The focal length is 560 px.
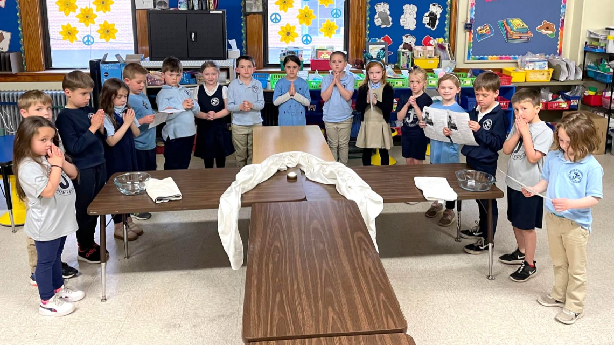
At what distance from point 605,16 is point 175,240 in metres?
5.62

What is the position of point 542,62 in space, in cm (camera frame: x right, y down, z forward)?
(272, -127, 647)

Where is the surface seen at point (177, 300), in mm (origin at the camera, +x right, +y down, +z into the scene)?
(-710, 702, 3076)

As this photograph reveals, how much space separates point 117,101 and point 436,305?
2319mm

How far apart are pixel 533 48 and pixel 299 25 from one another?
9.27ft

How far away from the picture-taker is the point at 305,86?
492cm

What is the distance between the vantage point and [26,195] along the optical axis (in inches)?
109

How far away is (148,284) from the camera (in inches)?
128

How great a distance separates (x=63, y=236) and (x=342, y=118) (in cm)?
264

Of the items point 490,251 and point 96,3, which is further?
point 96,3

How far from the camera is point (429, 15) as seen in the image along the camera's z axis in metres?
6.52

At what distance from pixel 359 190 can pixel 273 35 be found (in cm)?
402

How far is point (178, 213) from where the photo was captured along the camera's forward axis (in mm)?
4375

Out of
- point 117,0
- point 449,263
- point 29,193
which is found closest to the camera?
point 29,193

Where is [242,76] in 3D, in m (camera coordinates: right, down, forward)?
(-0.54, -0.81, 4.73)

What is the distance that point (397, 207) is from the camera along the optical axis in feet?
14.9

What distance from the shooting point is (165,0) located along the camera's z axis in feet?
19.8

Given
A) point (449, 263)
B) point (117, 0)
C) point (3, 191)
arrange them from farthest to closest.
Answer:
point (117, 0) > point (3, 191) > point (449, 263)

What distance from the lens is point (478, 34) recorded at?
664 cm

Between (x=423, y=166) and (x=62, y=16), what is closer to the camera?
(x=423, y=166)

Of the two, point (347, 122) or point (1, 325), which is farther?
point (347, 122)

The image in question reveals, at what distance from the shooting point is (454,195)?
9.65 feet

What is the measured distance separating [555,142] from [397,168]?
0.98 metres
